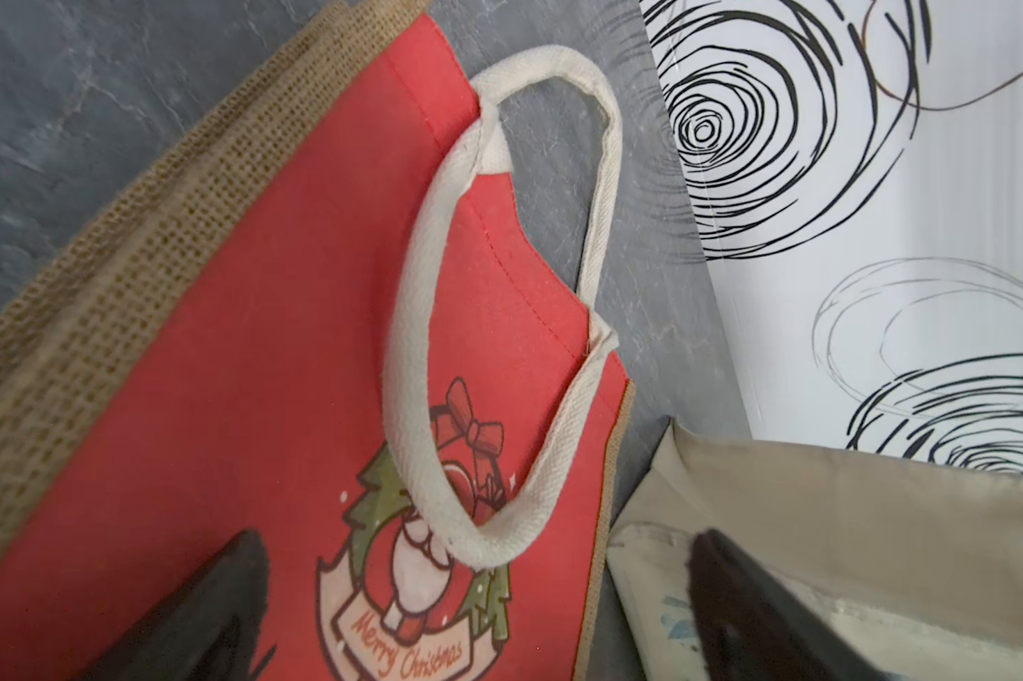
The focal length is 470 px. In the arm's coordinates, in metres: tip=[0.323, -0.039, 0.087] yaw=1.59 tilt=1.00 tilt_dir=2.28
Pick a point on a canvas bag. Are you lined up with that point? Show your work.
Canvas bag: at (980, 577)
Where the gripper would land if lowered vertically: (301, 476)
Gap right in the picture ≈ 0.282 m
Gap up in the picture ≈ -0.080 m
Picture right, in the arm's axes = (cos(yaw), sin(yaw)) = (cos(1.59), sin(1.59)) = (-0.019, 1.000)
Picture up, in the arm's axes = (-sin(yaw), cos(yaw)) = (-1.000, -0.019)
Move = gap right · picture right + gap up · picture up = 0.282 · (-0.019, 1.000) + (-0.080) · (-1.000, -0.019) = (0.075, 0.284) m
Goal = tip + move = (0.323, -0.039) + (0.075, 0.284) = (0.398, 0.245) m
Distance to move = √(0.075² + 0.284²) = 0.294 m
Lined up (within 0.02 m)? 0.294 ≥ 0.02, so no
